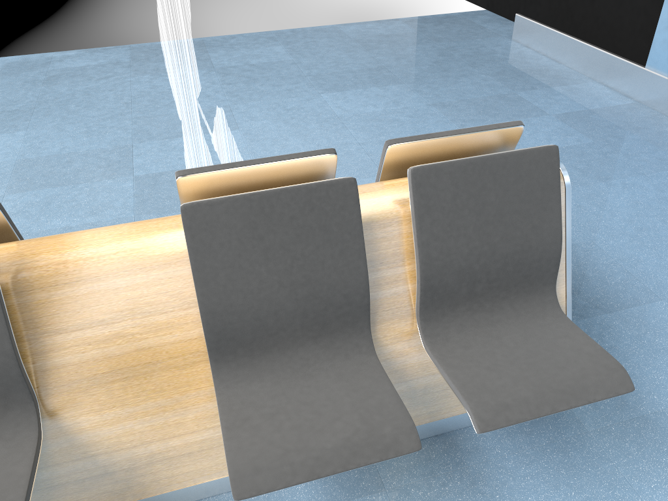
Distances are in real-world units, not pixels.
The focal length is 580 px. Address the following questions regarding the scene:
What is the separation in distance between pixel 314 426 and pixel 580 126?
3.37 metres

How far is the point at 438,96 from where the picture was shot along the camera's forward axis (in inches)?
181

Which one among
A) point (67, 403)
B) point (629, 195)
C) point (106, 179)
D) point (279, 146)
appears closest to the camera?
point (67, 403)

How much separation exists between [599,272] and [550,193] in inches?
43.4

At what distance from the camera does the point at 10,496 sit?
1385mm

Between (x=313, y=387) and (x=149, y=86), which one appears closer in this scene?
(x=313, y=387)

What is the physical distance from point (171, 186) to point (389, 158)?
1.97 meters

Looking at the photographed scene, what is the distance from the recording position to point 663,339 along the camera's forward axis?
7.65 feet

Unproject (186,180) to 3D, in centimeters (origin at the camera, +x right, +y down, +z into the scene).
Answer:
(-43, -20, 169)

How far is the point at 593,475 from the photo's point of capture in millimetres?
1843

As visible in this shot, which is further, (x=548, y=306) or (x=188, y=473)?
(x=548, y=306)

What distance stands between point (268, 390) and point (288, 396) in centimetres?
6

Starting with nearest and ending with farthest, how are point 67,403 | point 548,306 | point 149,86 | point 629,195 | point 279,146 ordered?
point 67,403 < point 548,306 < point 629,195 < point 279,146 < point 149,86

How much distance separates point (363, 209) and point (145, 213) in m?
1.87

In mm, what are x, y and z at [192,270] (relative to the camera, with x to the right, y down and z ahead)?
(-383, 54, 1560)

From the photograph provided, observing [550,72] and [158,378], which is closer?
[158,378]

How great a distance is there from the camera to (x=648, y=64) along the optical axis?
4.29 meters

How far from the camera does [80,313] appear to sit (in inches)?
62.1

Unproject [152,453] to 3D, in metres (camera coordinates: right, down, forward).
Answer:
(-0.54, 0.61, 1.73)

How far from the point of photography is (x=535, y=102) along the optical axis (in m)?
4.44

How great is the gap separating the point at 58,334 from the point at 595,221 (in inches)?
103

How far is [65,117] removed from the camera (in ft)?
14.5

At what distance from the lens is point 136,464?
5.65 ft
